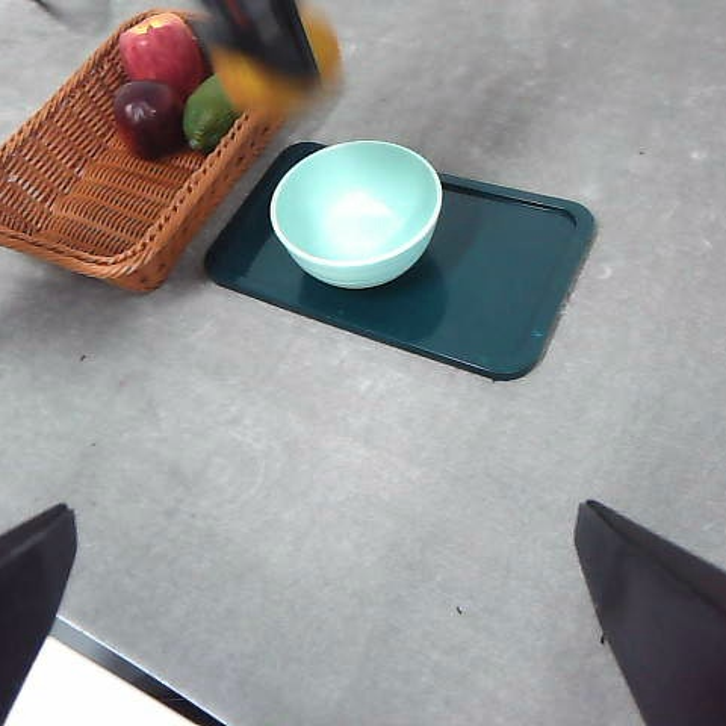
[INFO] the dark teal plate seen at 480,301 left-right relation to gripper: Right.
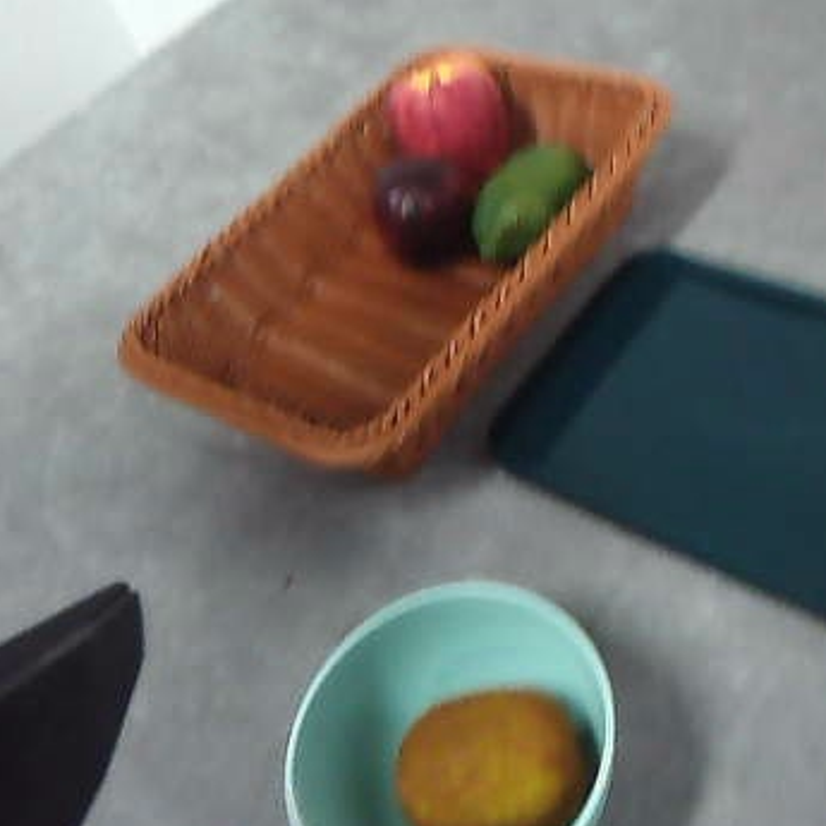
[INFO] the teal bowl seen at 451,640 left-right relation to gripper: Left.
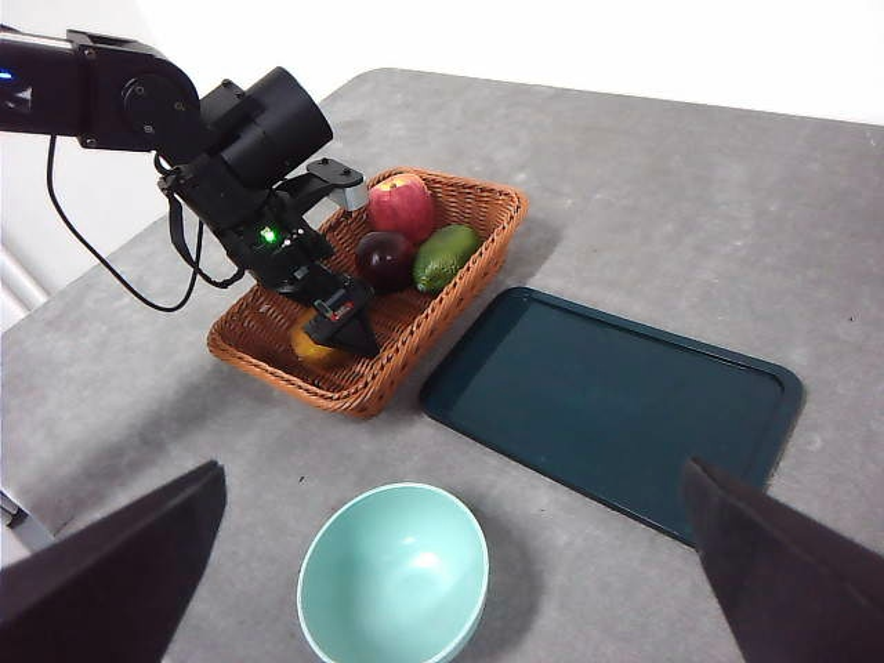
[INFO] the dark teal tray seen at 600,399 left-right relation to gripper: Right.
